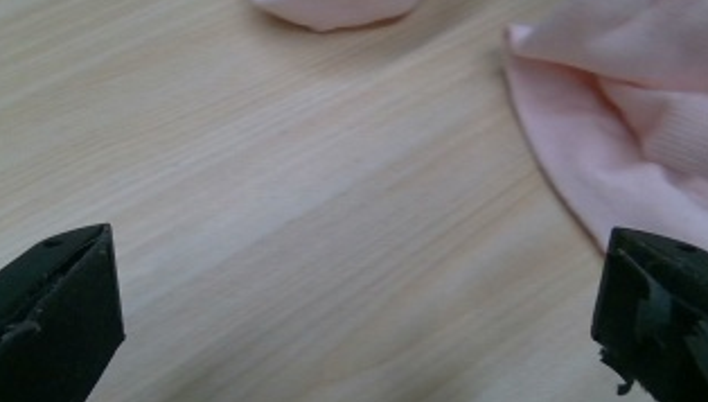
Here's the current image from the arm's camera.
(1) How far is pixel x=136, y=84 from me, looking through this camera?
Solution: 15.3 centimetres.
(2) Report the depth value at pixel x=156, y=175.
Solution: 13.8 centimetres.
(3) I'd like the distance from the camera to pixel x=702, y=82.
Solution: 14.7 centimetres.
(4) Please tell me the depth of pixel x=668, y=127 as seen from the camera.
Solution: 15.1 centimetres.
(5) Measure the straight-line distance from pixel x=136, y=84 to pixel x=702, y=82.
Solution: 16.7 centimetres.
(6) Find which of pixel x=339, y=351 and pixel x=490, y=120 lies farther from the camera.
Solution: Pixel x=490, y=120.
